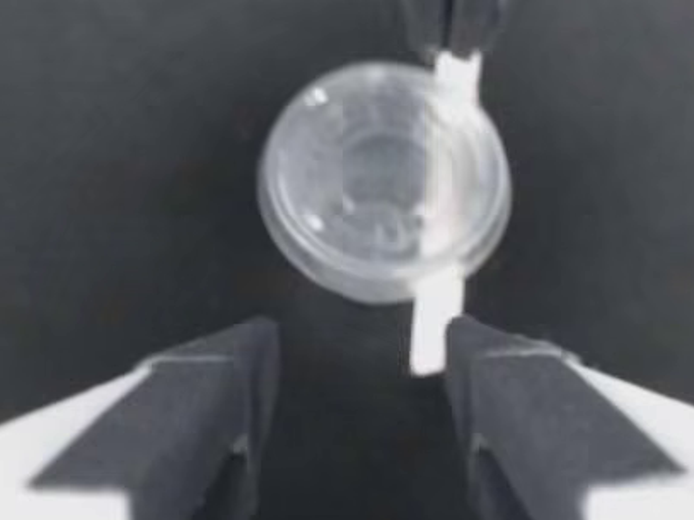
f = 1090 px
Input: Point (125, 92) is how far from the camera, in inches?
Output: I'd estimate 9.3 inches.
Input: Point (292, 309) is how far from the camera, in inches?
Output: I'd estimate 8.6 inches.
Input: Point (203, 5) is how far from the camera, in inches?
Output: I'd estimate 9.6 inches.
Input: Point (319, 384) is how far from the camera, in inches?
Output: I'd estimate 8.4 inches.
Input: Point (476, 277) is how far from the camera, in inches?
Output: I'd estimate 8.7 inches.
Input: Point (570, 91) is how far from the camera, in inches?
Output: I'd estimate 9.4 inches.
